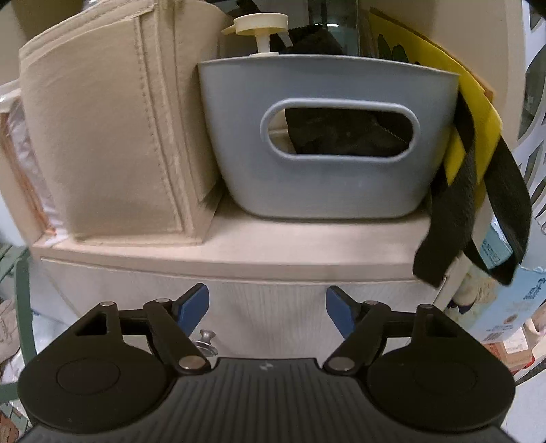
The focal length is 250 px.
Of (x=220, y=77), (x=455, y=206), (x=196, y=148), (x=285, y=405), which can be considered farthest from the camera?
(x=196, y=148)

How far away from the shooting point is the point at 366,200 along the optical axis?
159 millimetres

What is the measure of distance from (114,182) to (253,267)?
10.6 cm

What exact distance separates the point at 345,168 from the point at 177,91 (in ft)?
0.346

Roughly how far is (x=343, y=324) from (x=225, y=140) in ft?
0.381

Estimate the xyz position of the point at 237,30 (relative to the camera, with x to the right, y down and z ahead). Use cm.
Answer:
(-1.9, -12.8, 12.8)

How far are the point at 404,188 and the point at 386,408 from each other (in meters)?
0.142

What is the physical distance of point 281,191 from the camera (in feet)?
0.531

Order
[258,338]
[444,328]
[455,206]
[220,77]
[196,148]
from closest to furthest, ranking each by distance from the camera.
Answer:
1. [444,328]
2. [455,206]
3. [220,77]
4. [196,148]
5. [258,338]

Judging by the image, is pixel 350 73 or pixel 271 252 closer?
pixel 350 73

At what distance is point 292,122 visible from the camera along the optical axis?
12.5 centimetres

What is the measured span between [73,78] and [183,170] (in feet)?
0.312

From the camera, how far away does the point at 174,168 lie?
0.457 feet

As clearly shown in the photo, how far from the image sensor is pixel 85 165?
0.132m

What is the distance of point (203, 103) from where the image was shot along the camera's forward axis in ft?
0.424

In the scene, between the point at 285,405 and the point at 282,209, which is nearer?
the point at 285,405

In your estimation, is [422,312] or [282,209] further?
[282,209]

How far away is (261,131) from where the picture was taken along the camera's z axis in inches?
5.09

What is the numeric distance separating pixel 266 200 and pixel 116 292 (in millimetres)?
161

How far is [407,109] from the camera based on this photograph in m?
0.107

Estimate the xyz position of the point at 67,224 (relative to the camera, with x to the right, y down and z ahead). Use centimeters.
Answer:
(-16.8, -0.3, 16.6)

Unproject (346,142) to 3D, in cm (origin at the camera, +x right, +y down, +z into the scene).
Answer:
(4.4, -4.7, 12.9)

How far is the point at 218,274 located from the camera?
6.49 inches
